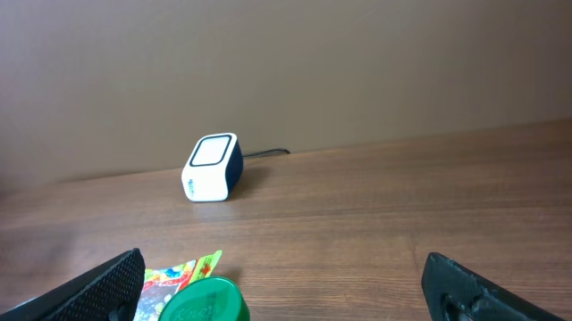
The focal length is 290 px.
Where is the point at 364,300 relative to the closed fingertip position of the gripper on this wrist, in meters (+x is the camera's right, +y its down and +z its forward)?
(0.080, 0.106, 0.191)

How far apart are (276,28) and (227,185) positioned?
0.980 feet

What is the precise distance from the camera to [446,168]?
46.8 cm

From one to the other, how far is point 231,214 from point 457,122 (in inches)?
18.23

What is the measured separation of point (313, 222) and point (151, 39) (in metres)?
0.474

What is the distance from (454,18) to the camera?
47.9cm

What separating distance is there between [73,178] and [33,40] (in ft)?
1.172

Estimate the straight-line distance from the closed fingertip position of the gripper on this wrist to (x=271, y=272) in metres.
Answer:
0.270

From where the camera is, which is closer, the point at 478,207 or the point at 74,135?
the point at 478,207

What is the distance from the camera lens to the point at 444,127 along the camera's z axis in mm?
572

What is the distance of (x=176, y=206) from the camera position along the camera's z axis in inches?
21.29

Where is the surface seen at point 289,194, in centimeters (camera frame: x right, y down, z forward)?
(1.0, 6.0, 49.4)

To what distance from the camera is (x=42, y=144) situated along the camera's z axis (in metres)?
0.744

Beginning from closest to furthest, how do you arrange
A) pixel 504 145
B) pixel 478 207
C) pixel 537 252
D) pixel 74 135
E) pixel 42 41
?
pixel 537 252 < pixel 478 207 < pixel 504 145 < pixel 42 41 < pixel 74 135

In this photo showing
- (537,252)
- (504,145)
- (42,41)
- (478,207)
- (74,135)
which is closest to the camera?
(537,252)

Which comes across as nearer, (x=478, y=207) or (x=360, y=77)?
(x=478, y=207)

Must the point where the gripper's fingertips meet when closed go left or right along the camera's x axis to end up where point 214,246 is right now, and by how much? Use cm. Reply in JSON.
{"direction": "left", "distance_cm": 9.8}

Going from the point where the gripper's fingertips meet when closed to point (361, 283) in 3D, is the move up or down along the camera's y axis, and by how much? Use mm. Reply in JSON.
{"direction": "down", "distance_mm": 97}

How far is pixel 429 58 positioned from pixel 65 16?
705mm

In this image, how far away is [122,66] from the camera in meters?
0.608

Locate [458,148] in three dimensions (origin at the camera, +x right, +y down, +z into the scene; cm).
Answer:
(31.3, -2.0, 51.6)

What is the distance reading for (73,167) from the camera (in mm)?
769

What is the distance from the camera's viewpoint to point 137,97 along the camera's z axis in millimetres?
641

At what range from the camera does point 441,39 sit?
498 millimetres

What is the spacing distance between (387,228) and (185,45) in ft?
1.620

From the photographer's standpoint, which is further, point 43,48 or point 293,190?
point 43,48

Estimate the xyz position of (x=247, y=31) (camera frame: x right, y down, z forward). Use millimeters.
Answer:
(-67, -239, 539)
